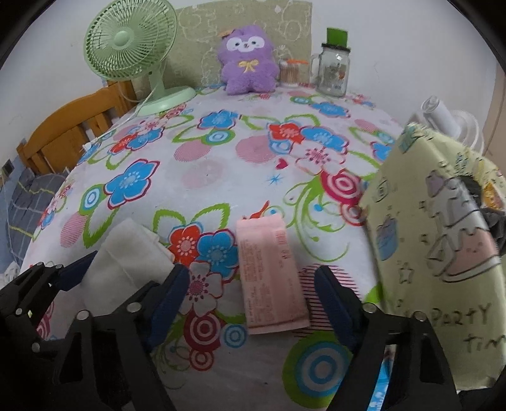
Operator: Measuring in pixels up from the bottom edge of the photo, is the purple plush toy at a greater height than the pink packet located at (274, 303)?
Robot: yes
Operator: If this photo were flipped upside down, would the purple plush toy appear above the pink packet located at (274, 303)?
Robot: no
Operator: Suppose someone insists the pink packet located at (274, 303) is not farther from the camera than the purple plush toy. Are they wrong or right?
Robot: right
